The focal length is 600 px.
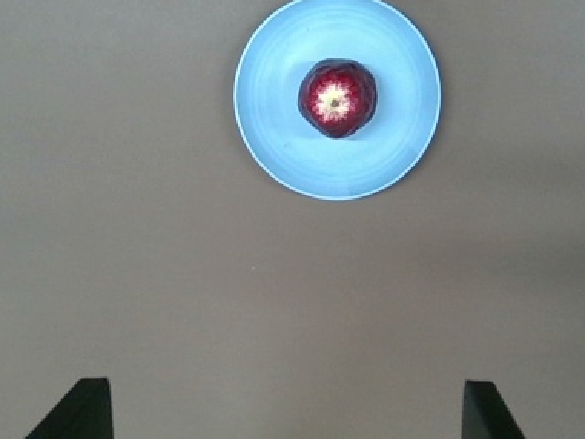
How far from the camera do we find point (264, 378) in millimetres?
679

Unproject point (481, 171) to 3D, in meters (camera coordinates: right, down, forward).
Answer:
(0.192, -0.049, 0.592)

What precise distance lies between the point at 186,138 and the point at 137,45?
10.6 cm

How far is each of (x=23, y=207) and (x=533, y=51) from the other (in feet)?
1.825

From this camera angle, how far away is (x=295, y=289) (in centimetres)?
64.8

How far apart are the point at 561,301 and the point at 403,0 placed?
0.351 m

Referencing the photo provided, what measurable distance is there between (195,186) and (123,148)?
85mm

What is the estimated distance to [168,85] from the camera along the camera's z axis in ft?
1.997

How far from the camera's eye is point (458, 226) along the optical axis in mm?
609

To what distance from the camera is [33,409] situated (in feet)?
2.377

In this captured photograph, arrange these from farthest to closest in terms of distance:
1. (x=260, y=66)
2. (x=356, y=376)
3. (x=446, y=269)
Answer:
(x=356, y=376) > (x=446, y=269) > (x=260, y=66)

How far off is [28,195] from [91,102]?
12.8 cm

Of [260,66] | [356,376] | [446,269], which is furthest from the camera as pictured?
[356,376]

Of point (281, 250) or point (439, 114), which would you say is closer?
point (439, 114)

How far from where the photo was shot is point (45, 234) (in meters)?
0.666

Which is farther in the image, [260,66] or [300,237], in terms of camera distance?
[300,237]

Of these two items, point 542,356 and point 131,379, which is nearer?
point 542,356

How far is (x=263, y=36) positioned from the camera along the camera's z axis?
1.872 ft

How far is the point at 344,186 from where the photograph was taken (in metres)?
0.595

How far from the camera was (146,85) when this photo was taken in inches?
24.07

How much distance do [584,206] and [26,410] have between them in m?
0.668

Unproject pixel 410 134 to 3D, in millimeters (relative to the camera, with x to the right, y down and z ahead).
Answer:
(116, -84, 575)

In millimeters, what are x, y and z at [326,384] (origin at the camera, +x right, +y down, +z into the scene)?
(39, 183, 671)
